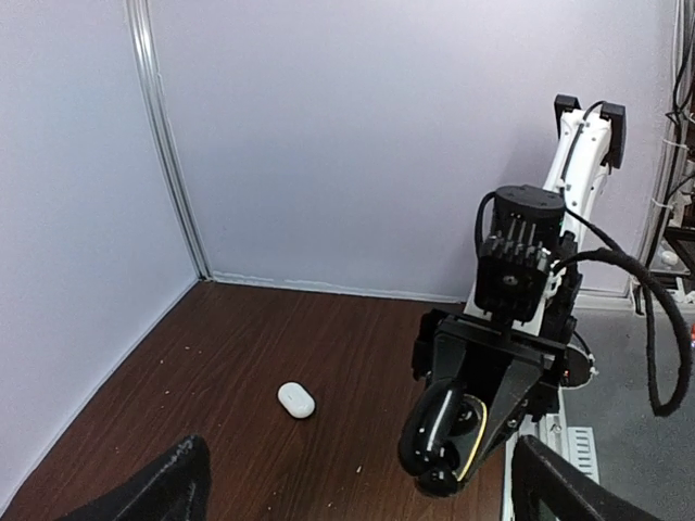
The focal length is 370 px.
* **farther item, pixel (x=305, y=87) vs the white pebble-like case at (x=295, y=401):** pixel (x=305, y=87)
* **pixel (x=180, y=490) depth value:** 7.5 cm
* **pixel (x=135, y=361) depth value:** 62.1 cm
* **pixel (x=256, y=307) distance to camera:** 73.9 cm
